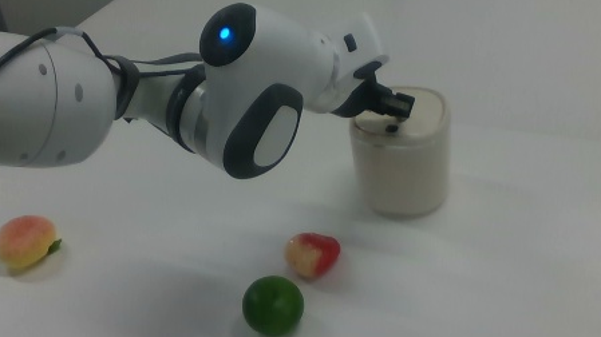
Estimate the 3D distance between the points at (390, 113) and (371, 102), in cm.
8.1
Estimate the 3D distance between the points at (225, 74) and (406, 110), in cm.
27.0
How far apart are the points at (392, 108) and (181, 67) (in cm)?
29.1
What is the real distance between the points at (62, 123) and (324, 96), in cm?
32.9
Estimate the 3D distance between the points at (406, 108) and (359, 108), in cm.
6.2
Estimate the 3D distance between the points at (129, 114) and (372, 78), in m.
0.29
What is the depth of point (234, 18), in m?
0.80
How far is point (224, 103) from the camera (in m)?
0.81
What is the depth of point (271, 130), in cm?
82.1
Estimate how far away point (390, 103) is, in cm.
97.2
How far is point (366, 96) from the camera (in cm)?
94.2
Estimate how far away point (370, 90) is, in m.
0.94
